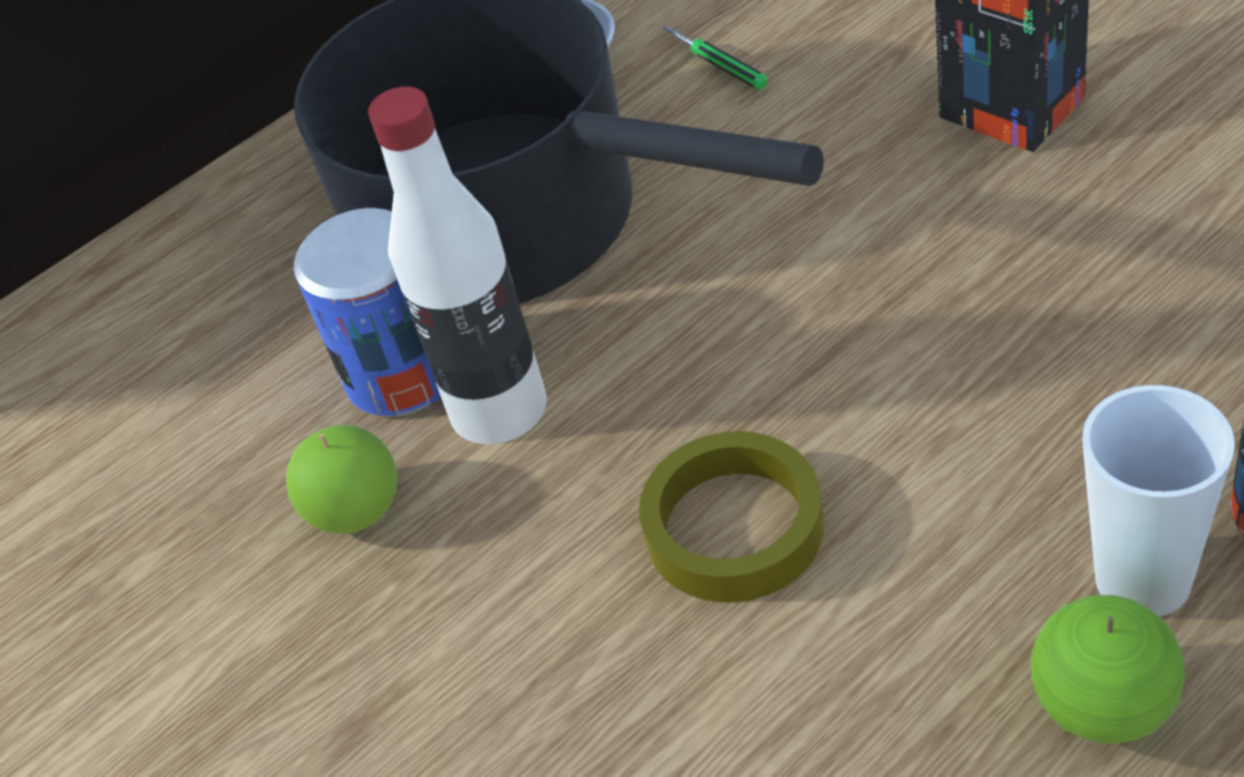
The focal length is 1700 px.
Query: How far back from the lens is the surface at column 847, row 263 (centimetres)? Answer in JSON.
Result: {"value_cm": 105.5}
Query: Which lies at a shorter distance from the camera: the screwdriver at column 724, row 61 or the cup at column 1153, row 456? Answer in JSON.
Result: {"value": "cup"}
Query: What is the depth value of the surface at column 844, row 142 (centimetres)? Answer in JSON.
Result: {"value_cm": 113.1}
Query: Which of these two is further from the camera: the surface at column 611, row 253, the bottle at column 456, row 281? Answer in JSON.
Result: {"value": "surface at column 611, row 253"}
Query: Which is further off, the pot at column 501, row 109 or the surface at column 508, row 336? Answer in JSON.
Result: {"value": "pot at column 501, row 109"}
